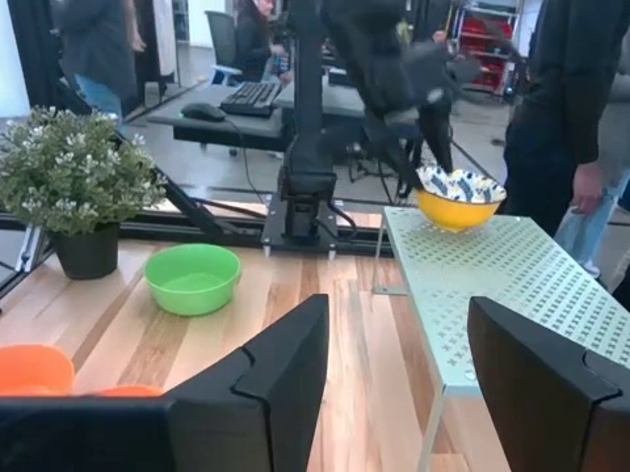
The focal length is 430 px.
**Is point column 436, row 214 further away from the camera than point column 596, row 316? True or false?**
true

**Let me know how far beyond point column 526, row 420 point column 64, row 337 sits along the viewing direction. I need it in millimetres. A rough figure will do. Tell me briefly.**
437 millimetres farther.

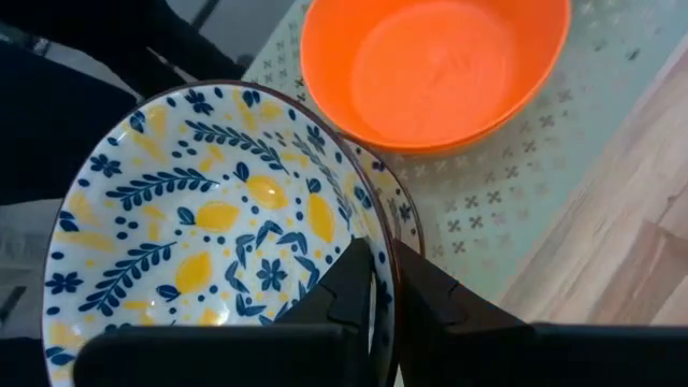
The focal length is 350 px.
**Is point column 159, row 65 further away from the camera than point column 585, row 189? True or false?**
true

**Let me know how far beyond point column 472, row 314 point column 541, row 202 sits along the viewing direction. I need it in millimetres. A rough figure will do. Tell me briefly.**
235 millimetres farther.

